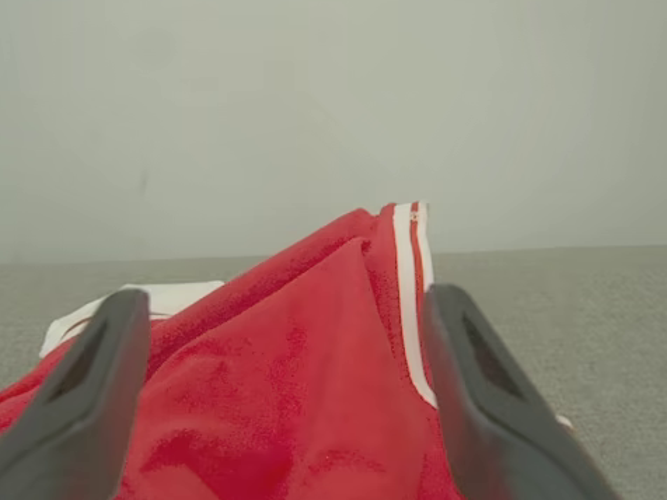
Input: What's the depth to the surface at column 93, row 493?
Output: ~0.081 m
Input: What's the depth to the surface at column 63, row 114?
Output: ~0.540 m
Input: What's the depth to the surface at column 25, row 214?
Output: ~0.571 m
